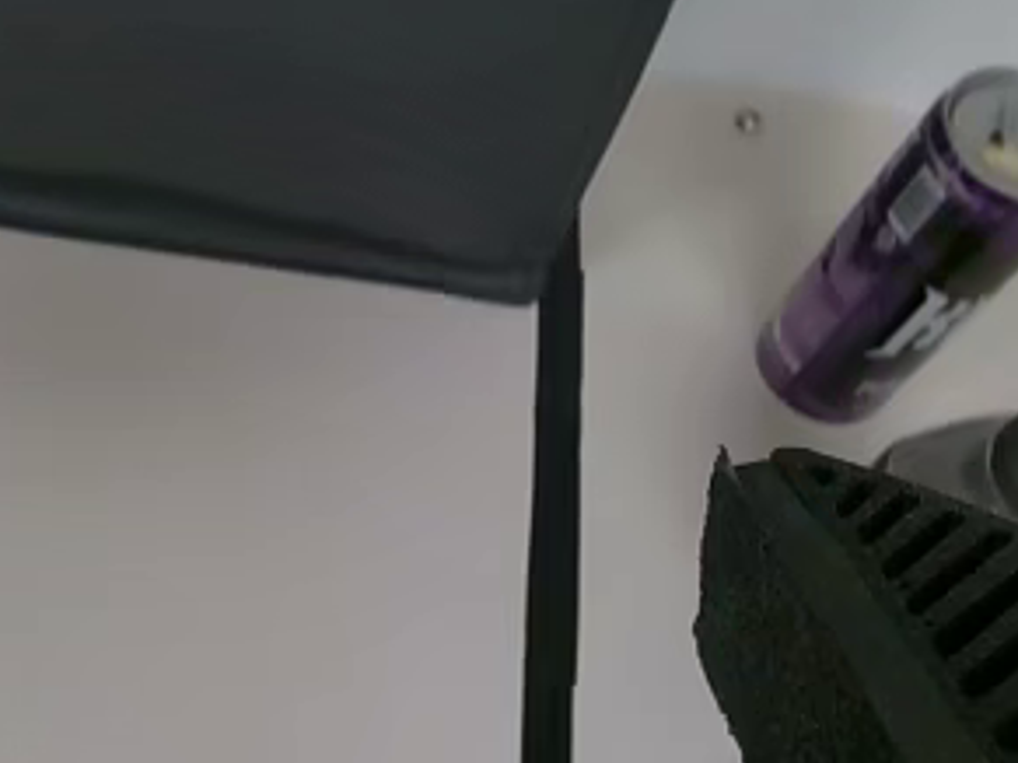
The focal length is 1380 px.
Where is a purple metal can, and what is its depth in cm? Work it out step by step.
Position in the image: (1005, 159)
Endpoints: (871, 189), (981, 302)
Size in the image = √((981 - 871)² + (302 - 189)²) = 158 px
Actual size ≈ 5.3 cm
Distance = focal length × actual size / size in the image = 1380 × 5.3 / 158 = 46.3 cm
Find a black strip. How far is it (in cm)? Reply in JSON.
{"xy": [554, 537], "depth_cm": 51.8}
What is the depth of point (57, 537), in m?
0.494
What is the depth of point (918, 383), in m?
0.571
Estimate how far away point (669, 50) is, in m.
0.622
